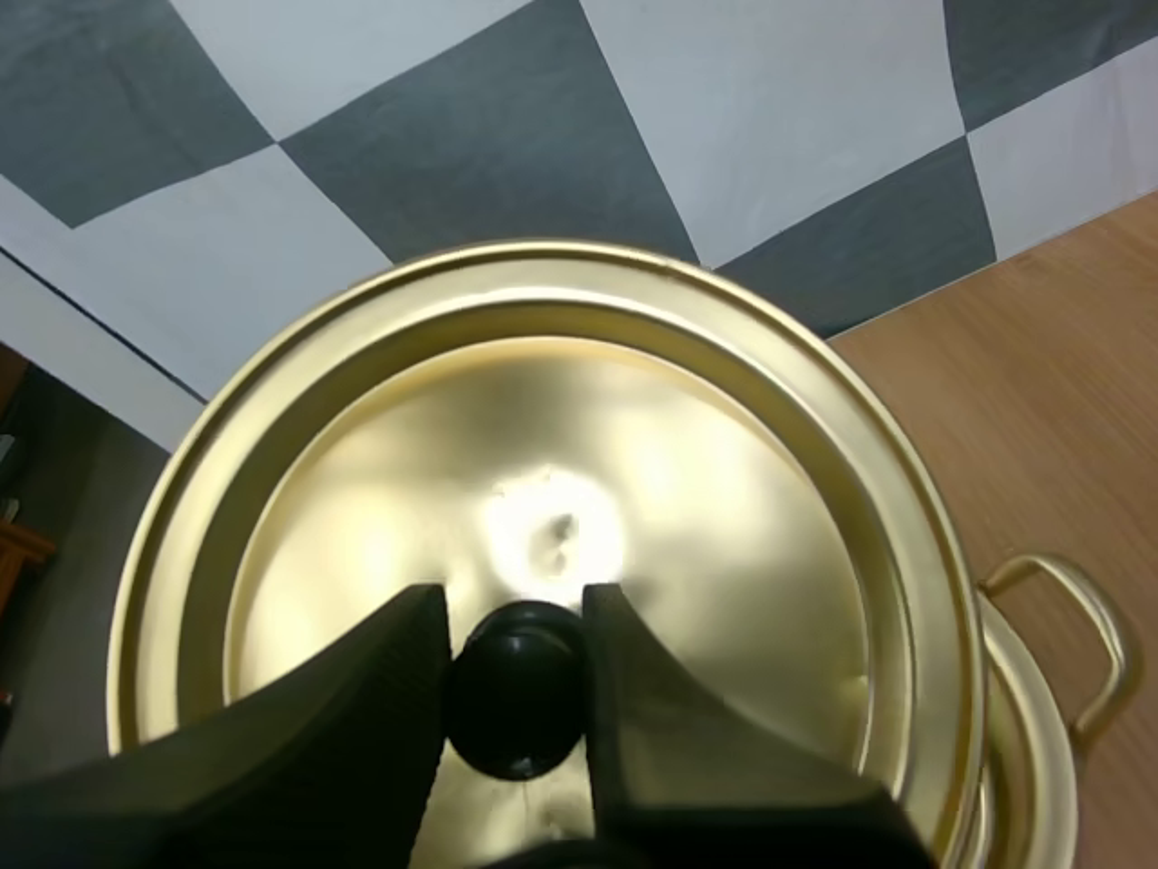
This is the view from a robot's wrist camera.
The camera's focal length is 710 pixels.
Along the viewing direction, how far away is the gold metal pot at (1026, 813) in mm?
roughly 206 mm
